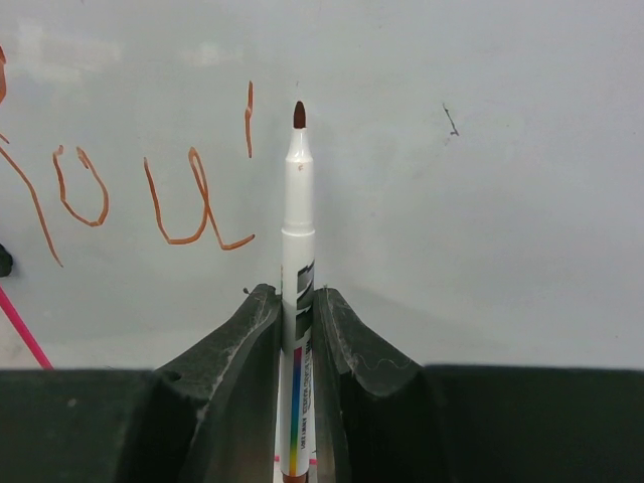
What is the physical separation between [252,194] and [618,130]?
0.112 meters

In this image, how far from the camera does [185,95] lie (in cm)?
12.6

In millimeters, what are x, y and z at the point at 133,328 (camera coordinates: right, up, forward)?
(-88, -40, 199)

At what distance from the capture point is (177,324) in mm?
195

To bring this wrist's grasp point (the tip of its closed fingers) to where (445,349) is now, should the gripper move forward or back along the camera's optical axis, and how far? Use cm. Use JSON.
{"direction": "forward", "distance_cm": 4.6}

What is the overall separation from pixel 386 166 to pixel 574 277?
0.277ft

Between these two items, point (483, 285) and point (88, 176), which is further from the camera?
point (483, 285)

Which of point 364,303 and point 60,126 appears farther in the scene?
point 364,303

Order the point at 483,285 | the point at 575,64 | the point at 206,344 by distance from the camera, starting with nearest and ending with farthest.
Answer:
the point at 206,344 → the point at 575,64 → the point at 483,285

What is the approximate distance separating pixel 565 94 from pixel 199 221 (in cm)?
12.1

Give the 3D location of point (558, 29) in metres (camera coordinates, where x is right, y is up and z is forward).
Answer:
(0.059, 0.053, 0.111)

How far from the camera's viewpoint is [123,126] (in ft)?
0.440

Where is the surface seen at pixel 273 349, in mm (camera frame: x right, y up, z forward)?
(-12, -26, 103)

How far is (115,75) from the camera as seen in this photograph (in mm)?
123

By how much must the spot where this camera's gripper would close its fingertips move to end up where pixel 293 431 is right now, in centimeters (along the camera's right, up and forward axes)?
(0.0, -4.1, -1.3)

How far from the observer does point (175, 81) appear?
124 mm

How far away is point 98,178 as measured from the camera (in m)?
0.148

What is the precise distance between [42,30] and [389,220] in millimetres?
118

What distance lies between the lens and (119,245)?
16.7 centimetres

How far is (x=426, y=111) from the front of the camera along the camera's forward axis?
126 millimetres

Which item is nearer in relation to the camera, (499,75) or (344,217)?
(499,75)

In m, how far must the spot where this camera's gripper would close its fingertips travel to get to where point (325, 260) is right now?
0.021

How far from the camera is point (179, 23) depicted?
0.113 meters

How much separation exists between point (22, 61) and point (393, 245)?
130 mm

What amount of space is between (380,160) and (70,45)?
95 millimetres

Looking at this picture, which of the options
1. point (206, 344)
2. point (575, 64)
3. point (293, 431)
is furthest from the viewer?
point (293, 431)

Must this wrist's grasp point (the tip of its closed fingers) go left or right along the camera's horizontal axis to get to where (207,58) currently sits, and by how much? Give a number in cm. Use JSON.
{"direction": "left", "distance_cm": 2.3}
